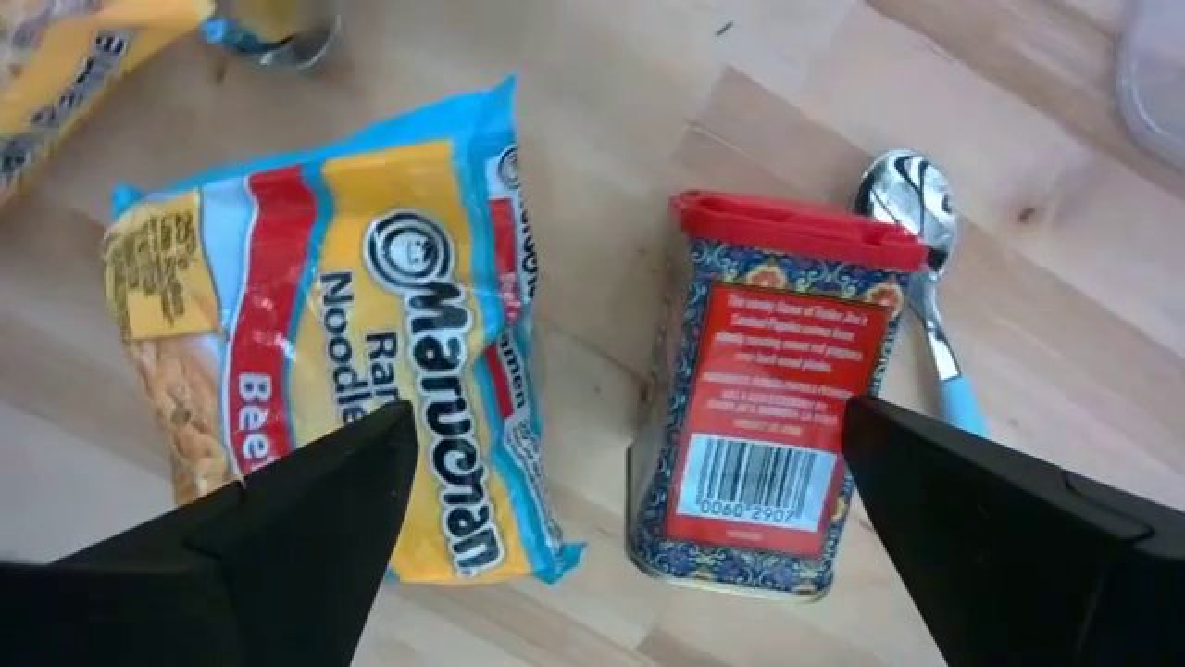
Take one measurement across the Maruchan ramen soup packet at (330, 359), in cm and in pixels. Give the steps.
Real span ≈ 9.9 cm
Edges: (144, 386), (533, 330)
Span in the image = √((533 − 144)² + (386 − 330)²) = 393 px
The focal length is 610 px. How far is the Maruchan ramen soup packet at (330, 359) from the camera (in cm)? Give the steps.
Depth = focal length × real span ÷ span in the image = 610 × 9.9 ÷ 393 = 15.4 cm
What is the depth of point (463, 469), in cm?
15.2
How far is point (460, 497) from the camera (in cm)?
15.4
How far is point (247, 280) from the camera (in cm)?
14.8
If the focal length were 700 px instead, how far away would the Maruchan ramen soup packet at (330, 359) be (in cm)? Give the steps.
Depth = focal length × real span ÷ span in the image = 700 × 9.9 ÷ 393 = 17.6 cm
